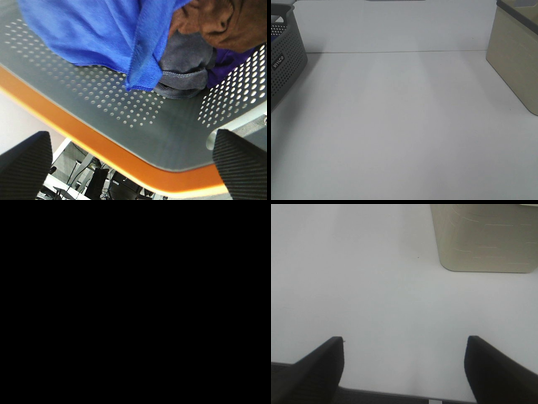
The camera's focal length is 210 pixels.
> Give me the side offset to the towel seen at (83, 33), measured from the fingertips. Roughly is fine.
Left by 64 millimeters
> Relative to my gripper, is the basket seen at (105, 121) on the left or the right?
Left
